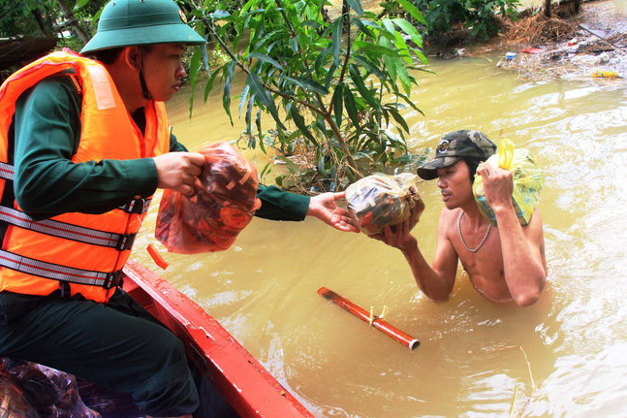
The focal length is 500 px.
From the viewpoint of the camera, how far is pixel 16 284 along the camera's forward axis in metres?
1.69

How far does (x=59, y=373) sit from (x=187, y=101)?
838cm

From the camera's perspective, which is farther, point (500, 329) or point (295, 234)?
point (295, 234)

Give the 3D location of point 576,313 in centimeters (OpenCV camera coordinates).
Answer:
(141, 56, 266)

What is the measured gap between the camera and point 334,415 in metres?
2.41

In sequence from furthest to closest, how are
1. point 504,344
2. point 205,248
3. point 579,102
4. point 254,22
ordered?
point 579,102, point 254,22, point 504,344, point 205,248

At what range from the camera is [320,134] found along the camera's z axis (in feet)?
14.4

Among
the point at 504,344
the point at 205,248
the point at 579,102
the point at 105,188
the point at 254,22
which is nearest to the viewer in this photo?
the point at 105,188

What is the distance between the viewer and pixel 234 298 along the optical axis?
3546 millimetres

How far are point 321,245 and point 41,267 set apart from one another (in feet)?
8.05

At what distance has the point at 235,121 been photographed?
7.50 m

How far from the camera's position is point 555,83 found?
5.99m

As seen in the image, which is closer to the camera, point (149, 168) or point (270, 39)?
point (149, 168)

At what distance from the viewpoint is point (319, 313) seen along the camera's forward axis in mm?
3196

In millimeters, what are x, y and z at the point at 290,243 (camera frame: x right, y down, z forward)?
(-188, 284, 4104)

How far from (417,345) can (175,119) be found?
718 centimetres

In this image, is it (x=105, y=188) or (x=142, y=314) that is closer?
(x=105, y=188)

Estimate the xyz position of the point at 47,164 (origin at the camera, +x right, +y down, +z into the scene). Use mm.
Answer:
(-708, -118, 1366)

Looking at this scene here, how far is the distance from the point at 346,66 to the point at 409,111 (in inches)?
140

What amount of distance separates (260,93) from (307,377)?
161 centimetres

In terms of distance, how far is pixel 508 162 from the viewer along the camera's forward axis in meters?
1.99

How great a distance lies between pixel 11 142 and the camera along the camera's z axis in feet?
5.27

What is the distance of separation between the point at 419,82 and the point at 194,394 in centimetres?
638
